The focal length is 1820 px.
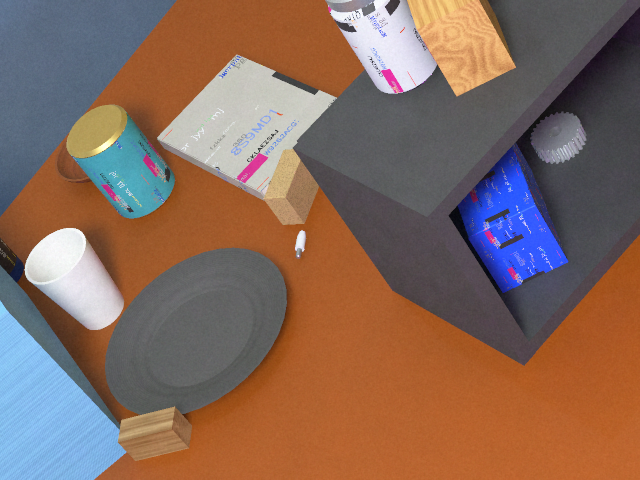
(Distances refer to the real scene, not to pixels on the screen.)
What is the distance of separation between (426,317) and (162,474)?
11.33 inches

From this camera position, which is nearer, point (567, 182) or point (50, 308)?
point (567, 182)

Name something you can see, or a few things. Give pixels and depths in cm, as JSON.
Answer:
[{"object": "can", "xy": [121, 161], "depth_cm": 190.6}, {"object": "gear", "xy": [558, 137], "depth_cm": 170.0}]

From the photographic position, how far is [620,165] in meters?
1.67

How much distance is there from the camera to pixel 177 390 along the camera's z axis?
1.76 metres

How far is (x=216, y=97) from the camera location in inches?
79.17

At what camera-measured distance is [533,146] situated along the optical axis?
170.8cm

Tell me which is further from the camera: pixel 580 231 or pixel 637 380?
pixel 580 231

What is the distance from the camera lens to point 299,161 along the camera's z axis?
1835mm

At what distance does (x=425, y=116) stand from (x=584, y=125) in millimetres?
248

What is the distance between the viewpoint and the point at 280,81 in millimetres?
1976

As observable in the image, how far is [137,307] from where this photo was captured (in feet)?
6.07

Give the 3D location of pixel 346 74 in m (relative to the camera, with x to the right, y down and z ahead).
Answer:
(0.028, -0.178, 1.961)

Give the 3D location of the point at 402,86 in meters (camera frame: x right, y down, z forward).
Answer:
(0.070, -0.131, 1.551)

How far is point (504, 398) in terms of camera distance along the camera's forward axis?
1575mm

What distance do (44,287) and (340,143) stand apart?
413 millimetres

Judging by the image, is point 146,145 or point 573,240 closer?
point 573,240

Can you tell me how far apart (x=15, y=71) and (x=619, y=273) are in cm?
111.0
